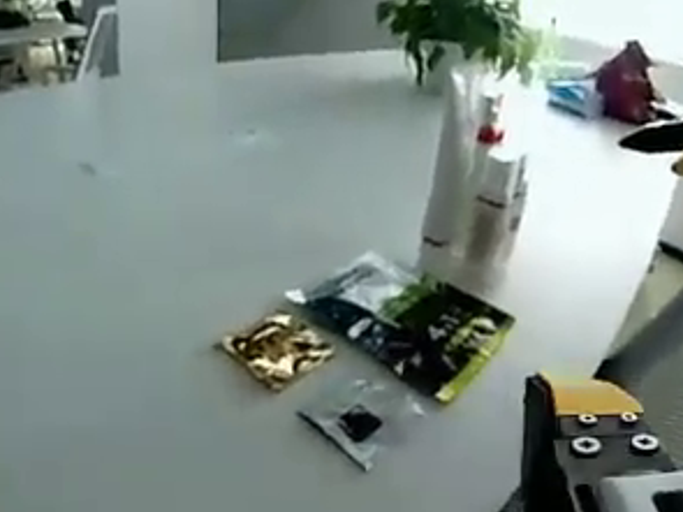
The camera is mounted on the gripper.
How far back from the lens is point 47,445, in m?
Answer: 0.242 m.
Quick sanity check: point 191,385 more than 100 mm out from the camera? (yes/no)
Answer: Yes
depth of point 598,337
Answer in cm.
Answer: I'd say 38.9 cm.
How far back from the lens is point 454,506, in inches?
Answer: That's 10.0 in.
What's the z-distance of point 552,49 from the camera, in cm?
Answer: Somewhere near 154.2 cm.
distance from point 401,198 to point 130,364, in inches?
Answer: They're about 15.2 in apart.
